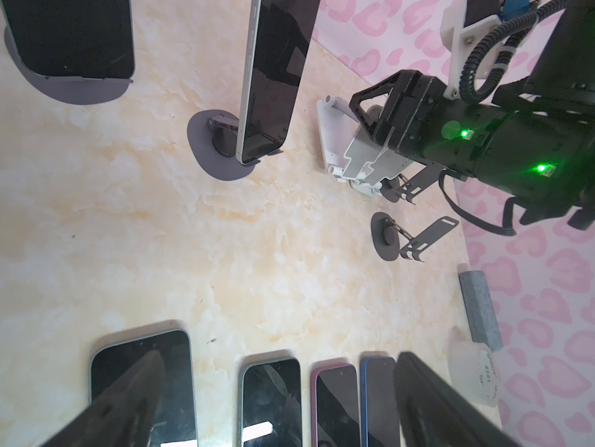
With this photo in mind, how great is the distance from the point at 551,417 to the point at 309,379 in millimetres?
631

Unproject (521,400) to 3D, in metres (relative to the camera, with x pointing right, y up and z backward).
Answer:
(0.506, -0.376, -0.608)

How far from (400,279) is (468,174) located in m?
0.27

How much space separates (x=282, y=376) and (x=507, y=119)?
0.29 m

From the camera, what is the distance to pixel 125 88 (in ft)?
0.76

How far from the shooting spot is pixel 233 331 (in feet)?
0.81

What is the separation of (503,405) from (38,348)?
874mm

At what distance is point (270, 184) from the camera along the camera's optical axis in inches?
12.64

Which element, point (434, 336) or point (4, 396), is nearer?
point (4, 396)

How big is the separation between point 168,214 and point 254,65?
146mm

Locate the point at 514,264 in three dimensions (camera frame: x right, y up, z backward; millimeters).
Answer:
(531, -95, -657)

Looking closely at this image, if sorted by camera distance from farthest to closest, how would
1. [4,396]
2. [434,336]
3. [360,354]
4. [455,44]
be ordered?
[434,336], [360,354], [455,44], [4,396]

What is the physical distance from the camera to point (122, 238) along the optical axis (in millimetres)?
204

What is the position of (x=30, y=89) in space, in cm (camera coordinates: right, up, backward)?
(-21.7, 10.2, -18.5)

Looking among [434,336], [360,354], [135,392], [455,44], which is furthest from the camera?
[434,336]

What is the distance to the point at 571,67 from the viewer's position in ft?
0.56

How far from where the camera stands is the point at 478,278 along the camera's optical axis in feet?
1.99

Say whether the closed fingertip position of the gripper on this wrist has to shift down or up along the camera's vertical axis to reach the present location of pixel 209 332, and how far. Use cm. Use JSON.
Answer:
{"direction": "down", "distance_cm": 4.7}

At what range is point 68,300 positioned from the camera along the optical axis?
6.82 inches

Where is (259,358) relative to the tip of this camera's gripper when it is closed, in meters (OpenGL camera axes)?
(-0.034, -0.082, -0.164)

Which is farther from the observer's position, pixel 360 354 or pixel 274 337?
pixel 360 354

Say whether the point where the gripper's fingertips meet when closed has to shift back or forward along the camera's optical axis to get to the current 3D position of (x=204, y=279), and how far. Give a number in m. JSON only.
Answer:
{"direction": "forward", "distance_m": 0.146}

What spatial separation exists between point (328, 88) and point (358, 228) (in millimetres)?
243

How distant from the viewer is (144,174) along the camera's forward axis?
227 millimetres

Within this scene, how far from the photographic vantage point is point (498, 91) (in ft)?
0.71

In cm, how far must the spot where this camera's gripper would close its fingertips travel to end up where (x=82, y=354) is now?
17.5

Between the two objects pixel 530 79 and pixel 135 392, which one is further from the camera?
pixel 530 79
